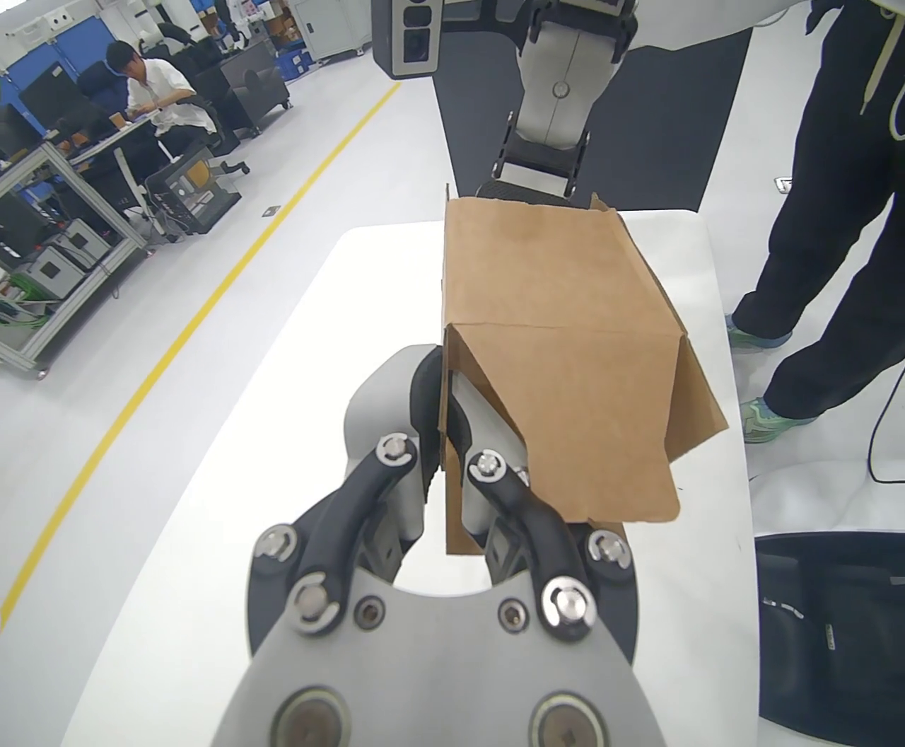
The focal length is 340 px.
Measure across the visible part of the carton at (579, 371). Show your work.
True size ≈ 14.2 cm
Opposite edges: (476, 198), (668, 520)
Size in the image = sqrt((668 - 476)^2 + (520 - 198)^2) = 375 px
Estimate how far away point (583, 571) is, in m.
0.068
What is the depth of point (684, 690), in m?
0.215
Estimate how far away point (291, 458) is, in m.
0.409
